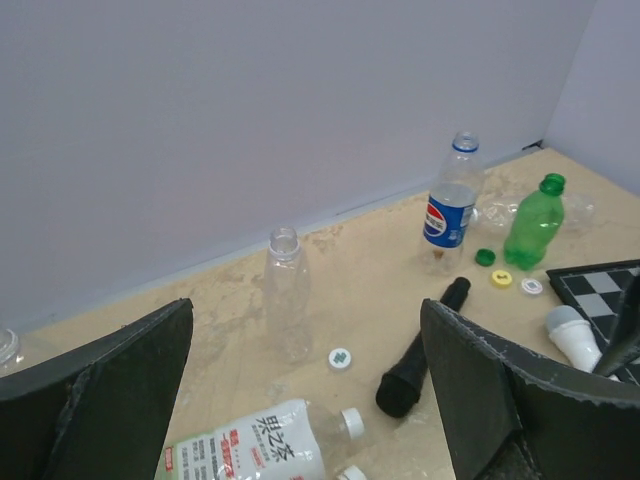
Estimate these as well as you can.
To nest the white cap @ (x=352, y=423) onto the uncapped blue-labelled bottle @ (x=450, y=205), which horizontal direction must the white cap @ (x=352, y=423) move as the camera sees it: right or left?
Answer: right
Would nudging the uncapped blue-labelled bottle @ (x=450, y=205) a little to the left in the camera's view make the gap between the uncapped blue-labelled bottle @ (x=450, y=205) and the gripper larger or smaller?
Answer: smaller
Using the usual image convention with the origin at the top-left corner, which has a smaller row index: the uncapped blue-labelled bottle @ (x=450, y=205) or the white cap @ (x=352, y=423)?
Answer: the uncapped blue-labelled bottle
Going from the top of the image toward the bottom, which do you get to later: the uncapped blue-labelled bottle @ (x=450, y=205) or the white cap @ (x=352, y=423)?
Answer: the white cap
